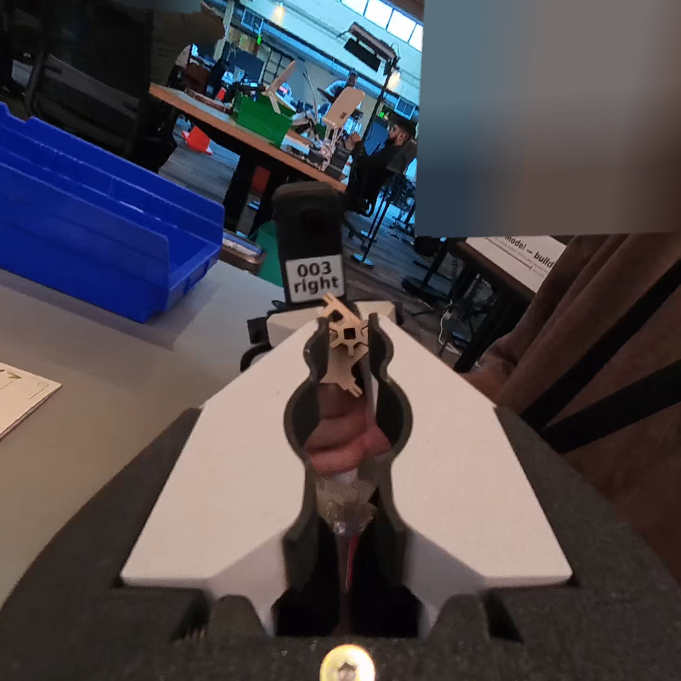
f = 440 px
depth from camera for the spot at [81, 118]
Somewhere near 2050 mm.
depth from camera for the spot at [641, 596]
Somewhere near 58 mm.
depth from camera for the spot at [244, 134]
Somewhere near 1612 mm.
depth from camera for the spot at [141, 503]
Somewhere near 74 mm.
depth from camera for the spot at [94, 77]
Somewhere near 1978 mm.
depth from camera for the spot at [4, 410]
Somewhere near 299 mm.
